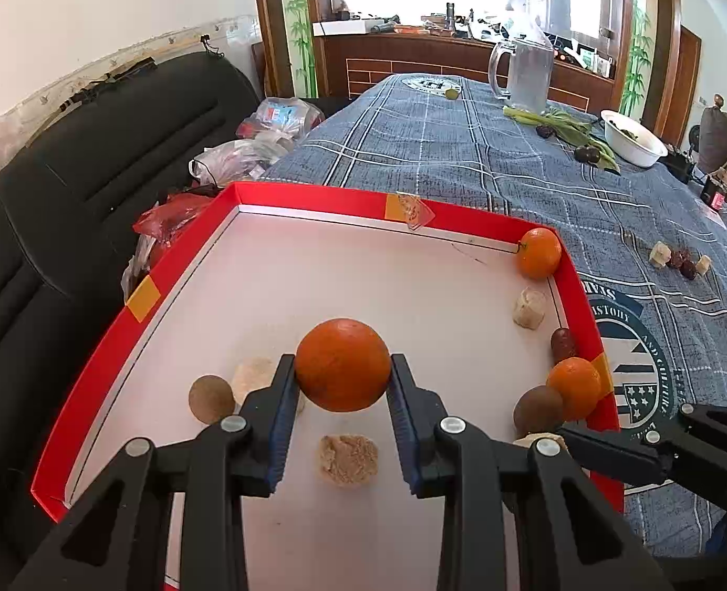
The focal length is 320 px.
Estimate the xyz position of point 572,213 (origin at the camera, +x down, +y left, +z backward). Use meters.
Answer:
(-0.077, -0.207, -0.263)

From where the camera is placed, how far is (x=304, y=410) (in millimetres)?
141

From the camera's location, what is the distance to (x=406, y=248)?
220mm

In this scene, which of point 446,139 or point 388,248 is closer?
point 388,248

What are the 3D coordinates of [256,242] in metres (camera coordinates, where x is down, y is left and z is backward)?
(-0.037, 0.076, -0.219)

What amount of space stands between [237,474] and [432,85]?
0.673 meters

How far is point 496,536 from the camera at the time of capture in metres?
0.045

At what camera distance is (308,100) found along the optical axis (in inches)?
41.72

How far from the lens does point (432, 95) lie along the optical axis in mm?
497

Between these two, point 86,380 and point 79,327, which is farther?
point 79,327

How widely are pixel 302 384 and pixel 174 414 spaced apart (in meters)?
0.083

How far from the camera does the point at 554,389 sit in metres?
0.127

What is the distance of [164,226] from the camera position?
1.864ft

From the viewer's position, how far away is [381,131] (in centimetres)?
37.3

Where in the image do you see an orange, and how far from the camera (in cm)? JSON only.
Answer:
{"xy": [342, 365], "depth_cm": 9.9}

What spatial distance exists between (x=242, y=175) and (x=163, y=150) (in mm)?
293

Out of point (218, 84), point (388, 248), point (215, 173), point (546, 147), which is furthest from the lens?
point (218, 84)

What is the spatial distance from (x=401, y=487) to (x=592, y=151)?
49.2 centimetres
